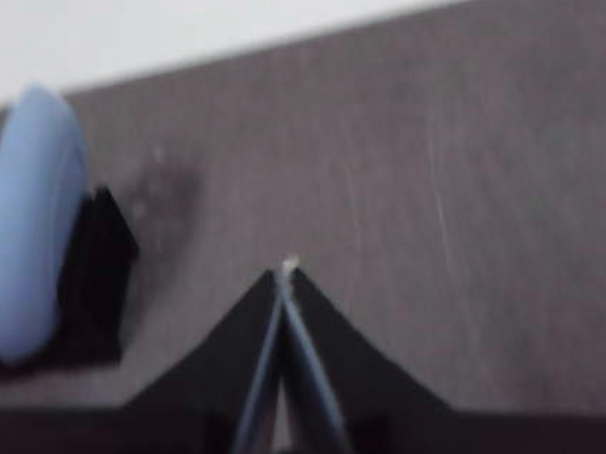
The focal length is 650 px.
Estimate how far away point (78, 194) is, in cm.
48.0
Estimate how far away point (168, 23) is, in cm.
77.6
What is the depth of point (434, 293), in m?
0.463
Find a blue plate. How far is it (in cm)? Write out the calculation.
Pixel: (39, 183)
Endpoints: (0, 359), (58, 96)
Apparent span = √((58 − 0)² + (359 − 96)²) = 269 px
True span ≈ 16.8 cm
Depth = focal length × true span / apparent span = 650 × 16.8 / 269 = 40.6 cm
